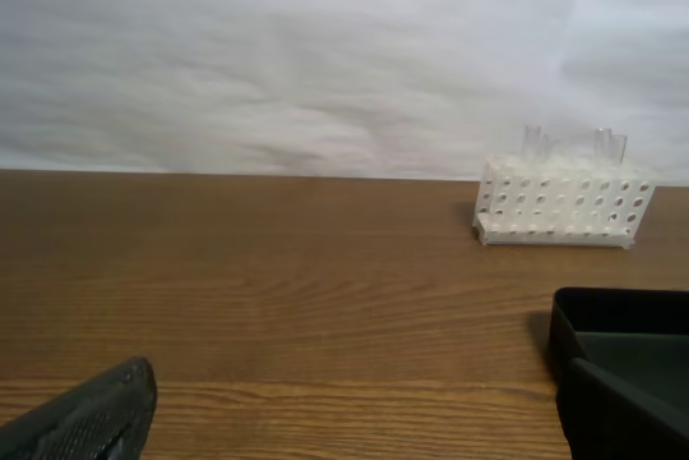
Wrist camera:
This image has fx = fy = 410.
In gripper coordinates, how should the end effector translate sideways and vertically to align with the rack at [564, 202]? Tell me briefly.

You'd move 21.1 cm right and 10.1 cm down.

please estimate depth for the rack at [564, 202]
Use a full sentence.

Along the camera's viewing axis, the rack at [564, 202] is 45.5 cm out.

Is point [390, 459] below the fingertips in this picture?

Yes.

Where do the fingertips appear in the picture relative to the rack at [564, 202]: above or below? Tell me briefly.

The fingertips appear below the rack at [564, 202] in the picture.

